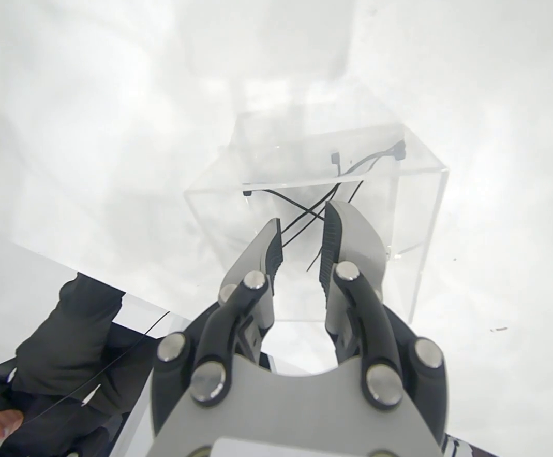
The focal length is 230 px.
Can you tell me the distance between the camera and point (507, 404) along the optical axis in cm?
26.2

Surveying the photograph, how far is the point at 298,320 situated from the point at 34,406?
0.968m

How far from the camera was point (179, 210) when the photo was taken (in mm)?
154

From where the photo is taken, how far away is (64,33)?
0.335ft

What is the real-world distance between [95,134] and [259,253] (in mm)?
111

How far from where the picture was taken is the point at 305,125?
0.106 metres

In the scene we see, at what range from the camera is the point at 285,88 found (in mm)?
98

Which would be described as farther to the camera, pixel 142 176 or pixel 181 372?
pixel 142 176

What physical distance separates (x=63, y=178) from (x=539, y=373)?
42.7cm

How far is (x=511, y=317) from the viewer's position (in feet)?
0.535

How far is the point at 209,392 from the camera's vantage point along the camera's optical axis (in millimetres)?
57

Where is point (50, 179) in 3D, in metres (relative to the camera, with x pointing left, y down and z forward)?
(0.138, -0.031, 0.156)

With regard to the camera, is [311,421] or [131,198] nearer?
[311,421]

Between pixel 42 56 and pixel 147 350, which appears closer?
pixel 42 56

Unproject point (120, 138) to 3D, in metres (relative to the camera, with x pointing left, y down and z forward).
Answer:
(0.082, -0.048, 0.129)

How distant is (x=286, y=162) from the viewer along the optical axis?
0.391 feet

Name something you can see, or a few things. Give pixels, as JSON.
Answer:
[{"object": "clear square acrylic box", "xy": [412, 233]}]

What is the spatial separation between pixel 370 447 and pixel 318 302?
0.485 ft
